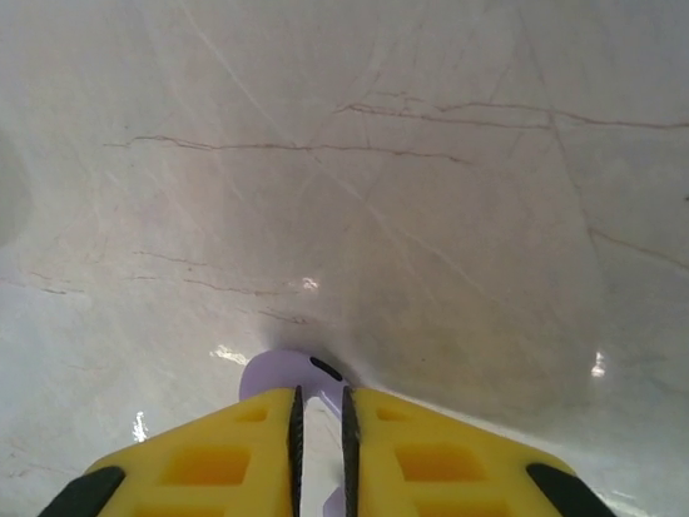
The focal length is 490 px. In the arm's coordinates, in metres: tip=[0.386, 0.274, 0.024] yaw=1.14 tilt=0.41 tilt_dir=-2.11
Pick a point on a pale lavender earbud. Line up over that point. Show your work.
Pale lavender earbud: at (278, 371)
Spot straight below the gripper: (338, 384)
Offset right in the image ≈ -0.013 m
Offset up in the image ≈ -0.002 m
Image right, in the arm's axes = (cos(yaw), sin(yaw)) = (cos(1.14), sin(1.14)) = (0.418, 0.909)
Image up, in the arm's axes = (-sin(yaw), cos(yaw)) = (-0.909, 0.418)
Move = offset right * image right + offset up * image up = -0.013 * (0.418, 0.909) + (-0.002) * (-0.909, 0.418) = (-0.004, -0.013) m
Goal = tip + move = (0.386, 0.274) + (-0.004, -0.013) = (0.382, 0.261) m
Distance to move = sqrt((-0.004)^2 + (-0.013)^2) = 0.014 m
Already lined up (within 0.02 m)? 0.014 < 0.02, so yes
